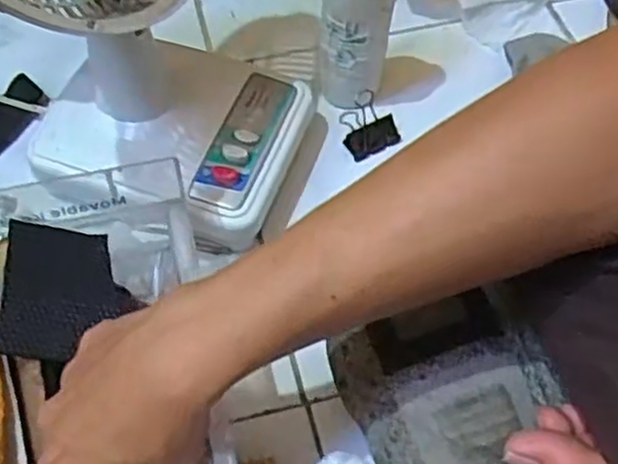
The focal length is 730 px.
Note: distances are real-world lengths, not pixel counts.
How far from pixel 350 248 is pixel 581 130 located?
0.103 metres

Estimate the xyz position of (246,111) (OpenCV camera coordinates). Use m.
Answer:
(-0.044, -0.085, 0.507)

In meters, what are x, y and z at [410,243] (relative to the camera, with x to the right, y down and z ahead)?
(0.041, 0.005, 0.294)

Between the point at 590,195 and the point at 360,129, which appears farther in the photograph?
the point at 360,129

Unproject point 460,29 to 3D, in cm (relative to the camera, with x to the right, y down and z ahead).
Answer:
(12.8, -17.2, 61.9)

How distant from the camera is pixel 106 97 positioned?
0.501 m

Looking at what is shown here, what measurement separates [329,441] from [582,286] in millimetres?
176

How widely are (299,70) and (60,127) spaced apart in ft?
0.670

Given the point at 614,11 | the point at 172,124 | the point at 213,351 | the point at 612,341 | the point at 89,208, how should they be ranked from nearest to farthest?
the point at 213,351
the point at 612,341
the point at 89,208
the point at 172,124
the point at 614,11

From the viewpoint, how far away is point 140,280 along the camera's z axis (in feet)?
1.556

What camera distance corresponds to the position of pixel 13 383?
39.0 cm

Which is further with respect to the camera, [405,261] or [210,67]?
[210,67]

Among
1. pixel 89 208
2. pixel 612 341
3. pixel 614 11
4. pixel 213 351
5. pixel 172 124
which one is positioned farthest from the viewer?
pixel 614 11

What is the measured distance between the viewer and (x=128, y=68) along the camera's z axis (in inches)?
20.18

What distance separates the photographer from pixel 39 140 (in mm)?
497

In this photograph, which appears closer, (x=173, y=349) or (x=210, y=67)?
(x=173, y=349)

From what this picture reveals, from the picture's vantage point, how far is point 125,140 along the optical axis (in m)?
0.489

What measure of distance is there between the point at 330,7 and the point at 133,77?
5.79 inches

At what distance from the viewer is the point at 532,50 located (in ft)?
1.895

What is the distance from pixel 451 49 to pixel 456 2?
4.3 centimetres

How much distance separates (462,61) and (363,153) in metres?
0.131

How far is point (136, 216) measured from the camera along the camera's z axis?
45.1cm

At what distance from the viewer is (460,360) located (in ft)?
1.315
